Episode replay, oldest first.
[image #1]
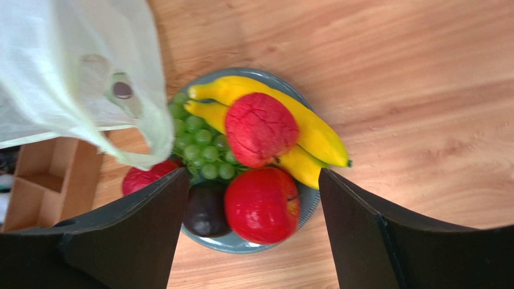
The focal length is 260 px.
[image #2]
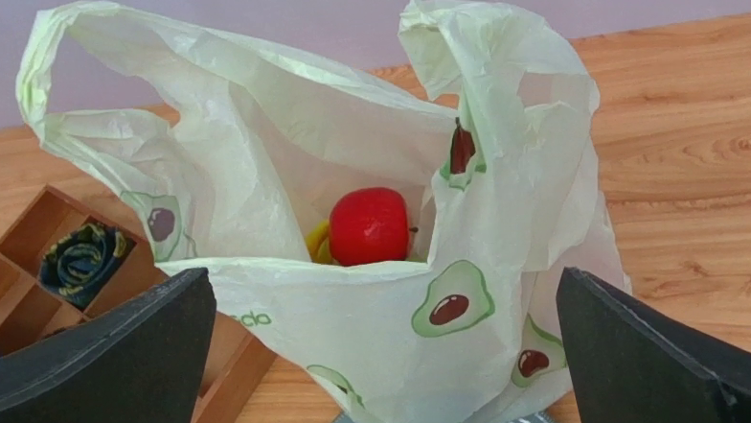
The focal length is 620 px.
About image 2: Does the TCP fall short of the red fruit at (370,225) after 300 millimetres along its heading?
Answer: No
